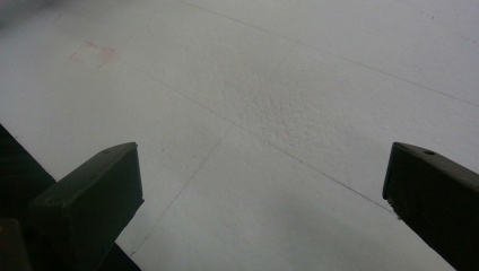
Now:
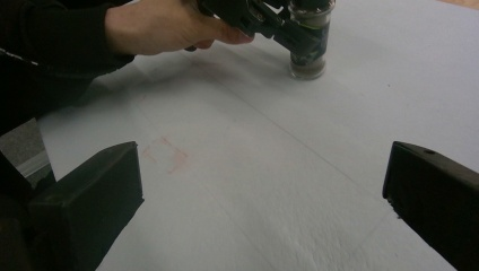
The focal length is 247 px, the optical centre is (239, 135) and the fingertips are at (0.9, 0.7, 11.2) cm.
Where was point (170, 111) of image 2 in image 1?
[90, 19]
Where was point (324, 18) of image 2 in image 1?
out of view
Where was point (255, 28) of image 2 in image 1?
out of view
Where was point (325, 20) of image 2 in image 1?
out of view
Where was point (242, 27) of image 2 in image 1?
out of view
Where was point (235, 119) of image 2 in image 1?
[156, 11]
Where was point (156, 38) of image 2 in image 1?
out of view
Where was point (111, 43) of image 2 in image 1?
out of view
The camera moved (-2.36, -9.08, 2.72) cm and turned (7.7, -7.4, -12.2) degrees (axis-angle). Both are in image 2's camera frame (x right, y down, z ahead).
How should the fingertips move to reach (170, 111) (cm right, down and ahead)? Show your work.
In image 1: (90, 19)
Lens distortion: small
Corrected for the turn = (90, 19) rotated by (-7.7, 7.4, 12.2) degrees = (158, 40)
Parallax in y = 40 - 111 = -71 px
Pixels from centre = 40 - 135 = -95 px
Depth = (focal length * move down - pixels from centre * move ahead) / parallax = (247 * (-9.08) - (-95) * 2.72) / (-71) = (-2242.76 - (-258.4)) / (-71) = -1984.36 / (-71) = 27.9 cm
Right of the camera = (x - centre x) * depth / focal length = (170 - 239) * 27.9 / 247 = -7.8 cm
Down from the camera = (y - centre y) * depth / focal length = (111 - 135) * 27.9 / 247 = -2.7 cm
Offset = (right, down, depth) - fingertips = (-7.8, -2.7, 27.9) - (0.9, 0.7, 11.2) = (-8.7, -3.4, 16.7) cm
Between the fingers? no
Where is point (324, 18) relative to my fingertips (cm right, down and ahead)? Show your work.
In image 1: out of view, so can't triangulate
Depth by eye ~ 22.0 cm
Right of the camera ~ 7.7 cm
Down from the camera ~ -10.5 cm
Offset = (right, down, depth) - fingertips = (7.7, -10.5, 22.0) - (0.9, 0.7, 11.2) = (6.8, -11.2, 10.8) cm
Between the fingers? no
